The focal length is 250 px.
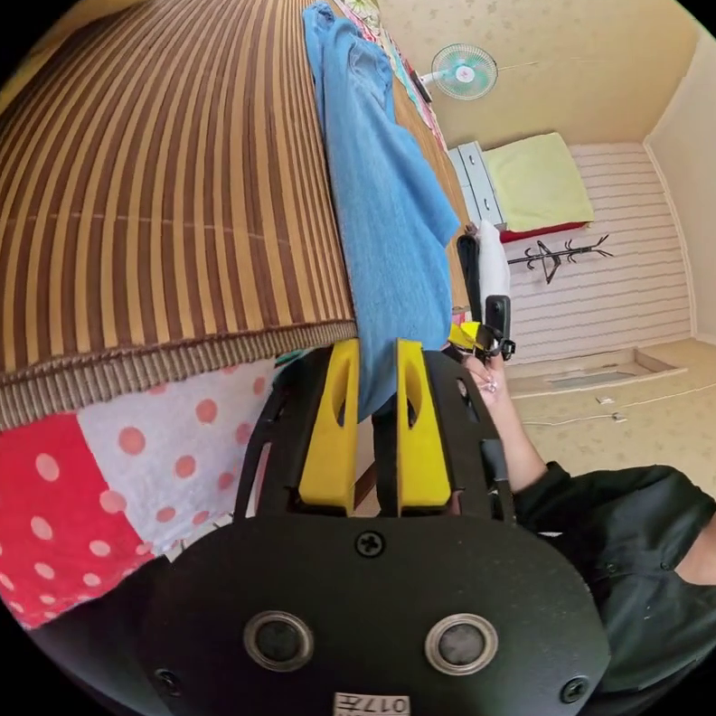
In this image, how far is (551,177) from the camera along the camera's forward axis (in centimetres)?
231.4

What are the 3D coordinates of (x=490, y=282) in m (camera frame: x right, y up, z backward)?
(0.631, 0.361, -1.080)

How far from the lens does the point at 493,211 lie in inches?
109.06

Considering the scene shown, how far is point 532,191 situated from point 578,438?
322.8cm

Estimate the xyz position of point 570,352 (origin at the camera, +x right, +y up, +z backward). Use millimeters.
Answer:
(3395, 60, -3178)

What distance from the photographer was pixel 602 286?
2614 millimetres

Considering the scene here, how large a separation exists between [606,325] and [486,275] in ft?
11.870

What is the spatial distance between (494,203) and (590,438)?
120.30 inches

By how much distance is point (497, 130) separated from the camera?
7.503 ft

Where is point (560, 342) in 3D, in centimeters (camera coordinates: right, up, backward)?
(321.6, 22.4, -323.5)

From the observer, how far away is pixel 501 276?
111.8cm

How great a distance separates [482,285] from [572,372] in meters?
3.426

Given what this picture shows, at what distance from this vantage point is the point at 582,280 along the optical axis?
2.783 metres

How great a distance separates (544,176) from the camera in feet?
7.741

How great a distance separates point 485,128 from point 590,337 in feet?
11.507

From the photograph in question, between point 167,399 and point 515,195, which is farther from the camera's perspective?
point 515,195

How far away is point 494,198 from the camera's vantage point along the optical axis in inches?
106.54

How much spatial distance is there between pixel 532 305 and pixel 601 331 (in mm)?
1275

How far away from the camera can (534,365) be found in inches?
138.68
